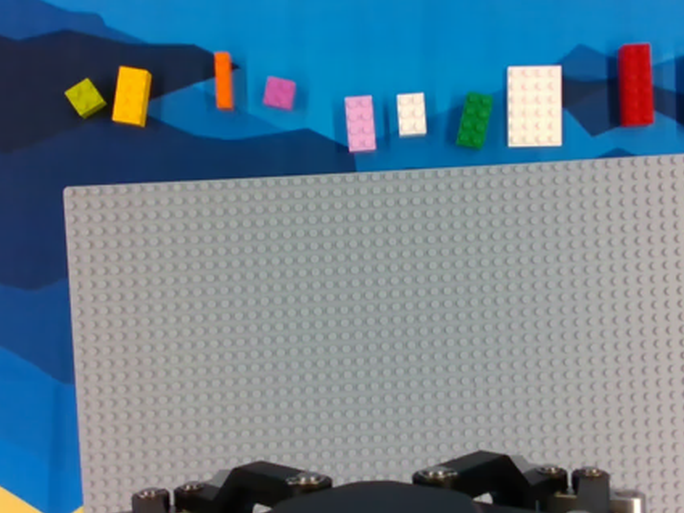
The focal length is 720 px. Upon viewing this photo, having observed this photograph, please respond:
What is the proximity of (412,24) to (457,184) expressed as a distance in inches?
3.98

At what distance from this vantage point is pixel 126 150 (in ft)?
1.487

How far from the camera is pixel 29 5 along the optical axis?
45.5 cm

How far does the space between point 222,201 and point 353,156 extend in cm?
8.4

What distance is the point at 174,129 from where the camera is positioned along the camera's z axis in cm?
45.2

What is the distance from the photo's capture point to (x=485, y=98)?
1.429 feet

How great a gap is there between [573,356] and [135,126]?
11.90 inches

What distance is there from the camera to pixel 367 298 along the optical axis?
447 mm

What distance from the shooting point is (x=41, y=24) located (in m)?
0.455

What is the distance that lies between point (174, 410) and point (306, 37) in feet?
0.795

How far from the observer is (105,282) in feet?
1.480

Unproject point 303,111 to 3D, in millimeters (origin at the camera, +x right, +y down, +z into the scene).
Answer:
(-24, -89, 450)

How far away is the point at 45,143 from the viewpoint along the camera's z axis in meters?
0.454

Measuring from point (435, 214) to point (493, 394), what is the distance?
0.117 m

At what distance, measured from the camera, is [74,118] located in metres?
0.454

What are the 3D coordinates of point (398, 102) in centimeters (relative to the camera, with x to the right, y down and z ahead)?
(3.4, -9.3, 43.9)

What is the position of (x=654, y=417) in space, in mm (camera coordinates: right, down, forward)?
(193, 99, 440)

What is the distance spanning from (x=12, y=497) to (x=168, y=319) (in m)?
0.145
